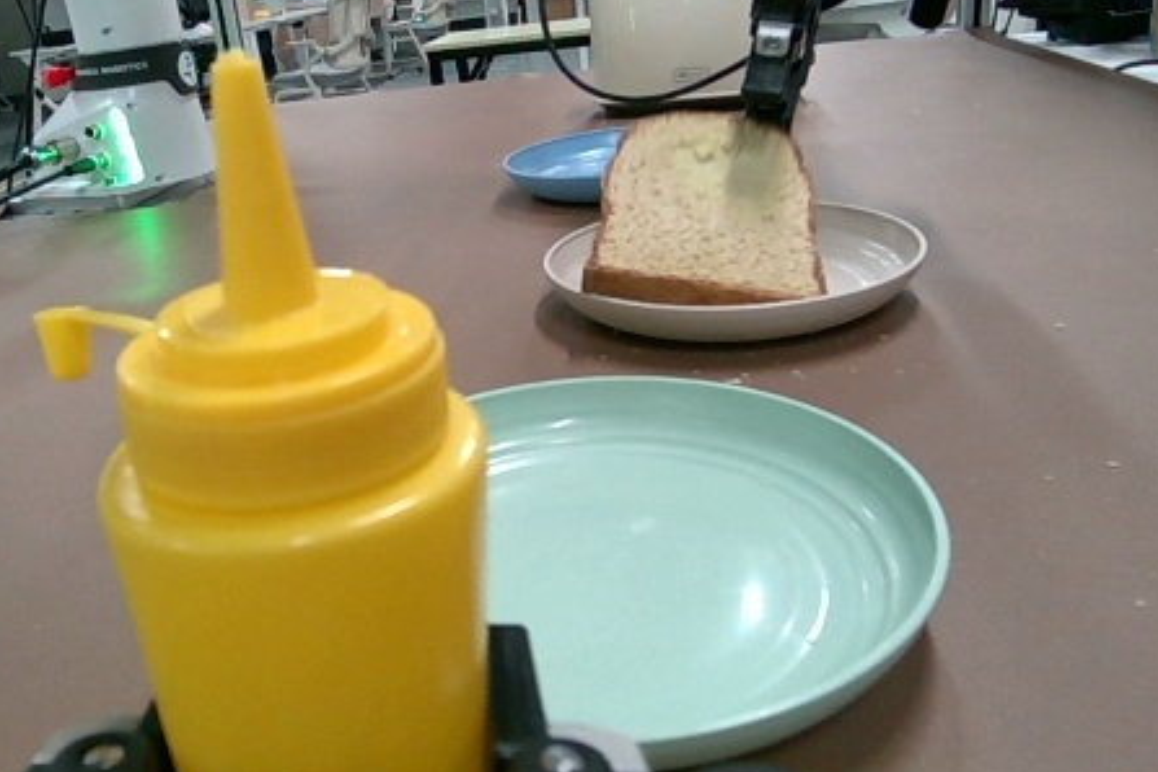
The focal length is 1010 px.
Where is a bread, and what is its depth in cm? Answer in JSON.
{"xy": [705, 200], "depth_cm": 52.1}
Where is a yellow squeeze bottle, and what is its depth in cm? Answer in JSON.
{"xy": [291, 490], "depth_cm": 9.7}
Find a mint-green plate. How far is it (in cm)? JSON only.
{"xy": [718, 558], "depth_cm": 30.8}
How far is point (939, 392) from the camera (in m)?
0.407
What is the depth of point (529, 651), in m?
0.146
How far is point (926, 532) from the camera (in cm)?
27.9
